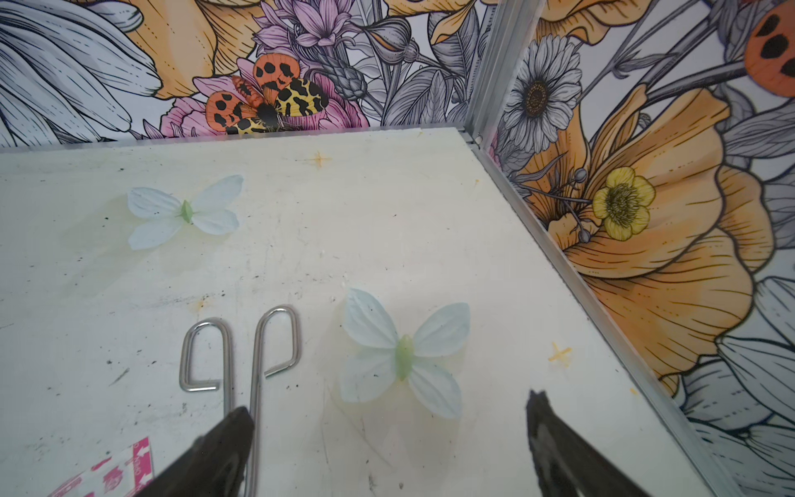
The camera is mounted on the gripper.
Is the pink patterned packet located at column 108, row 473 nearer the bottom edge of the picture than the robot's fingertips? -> yes
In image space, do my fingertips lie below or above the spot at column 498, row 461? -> above
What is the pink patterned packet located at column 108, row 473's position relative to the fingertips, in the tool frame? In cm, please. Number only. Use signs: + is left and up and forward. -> [+15.6, -8.1, +2.8]
